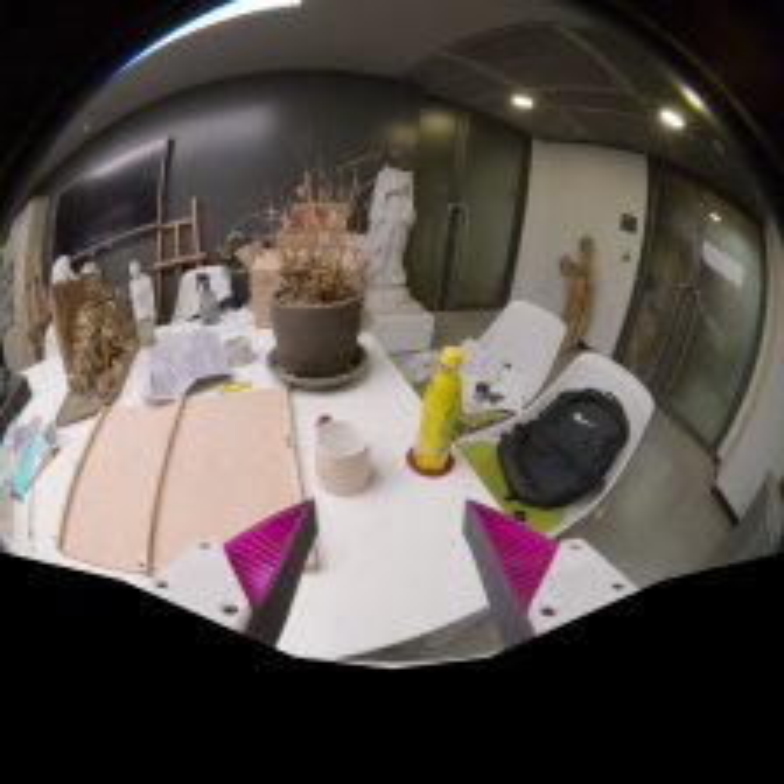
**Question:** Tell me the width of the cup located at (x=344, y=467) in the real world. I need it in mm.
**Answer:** 79

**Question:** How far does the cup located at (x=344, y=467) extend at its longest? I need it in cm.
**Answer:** 12.1

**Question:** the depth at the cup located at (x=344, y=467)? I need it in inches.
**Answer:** 17.5

